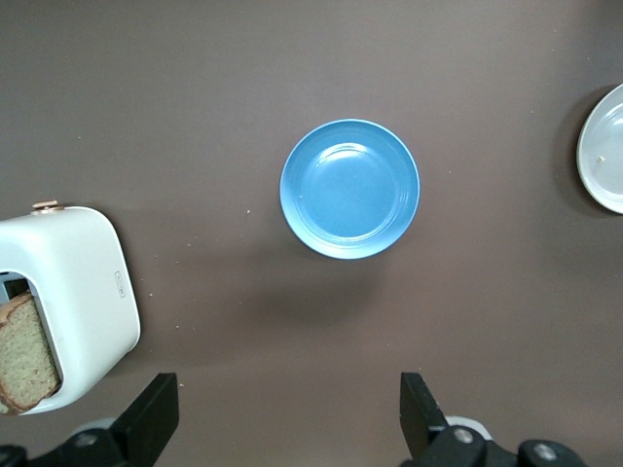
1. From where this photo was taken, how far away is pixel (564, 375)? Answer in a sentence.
From where the picture was taken, pixel (564, 375) is about 0.631 metres away.
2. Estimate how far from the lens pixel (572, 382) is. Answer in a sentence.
The estimated depth of pixel (572, 382) from the camera is 0.634 metres.
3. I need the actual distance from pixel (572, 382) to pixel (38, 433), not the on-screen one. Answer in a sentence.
Taking depth into account, pixel (572, 382) and pixel (38, 433) are 0.894 metres apart.
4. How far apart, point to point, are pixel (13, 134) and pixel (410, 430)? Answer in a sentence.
Between pixel (13, 134) and pixel (410, 430), the distance is 0.641 metres.
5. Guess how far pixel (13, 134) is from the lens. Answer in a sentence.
The scene depth at pixel (13, 134) is 0.527 metres.
